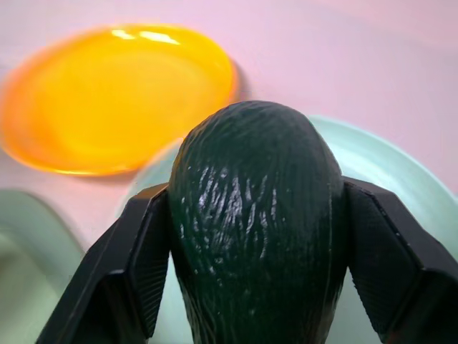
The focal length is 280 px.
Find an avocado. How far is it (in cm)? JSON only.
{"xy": [256, 196], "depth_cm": 6.8}
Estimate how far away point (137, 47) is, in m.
0.29
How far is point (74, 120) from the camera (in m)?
0.23
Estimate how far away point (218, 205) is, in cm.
7.0
